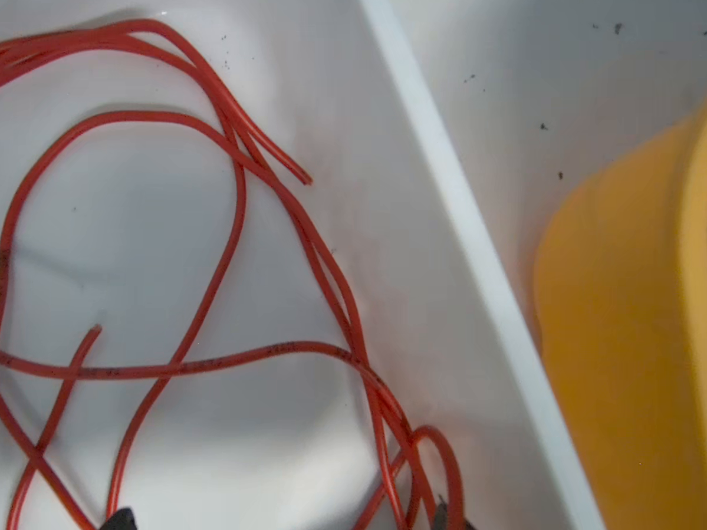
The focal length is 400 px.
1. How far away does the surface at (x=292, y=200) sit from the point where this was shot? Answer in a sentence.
Looking through the camera, the surface at (x=292, y=200) is about 0.14 meters away.
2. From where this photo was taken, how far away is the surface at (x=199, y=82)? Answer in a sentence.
The distance from the camera to the surface at (x=199, y=82) is 0.13 meters.
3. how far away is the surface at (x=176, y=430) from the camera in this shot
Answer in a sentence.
The z-distance from the camera to the surface at (x=176, y=430) is 0.12 meters.
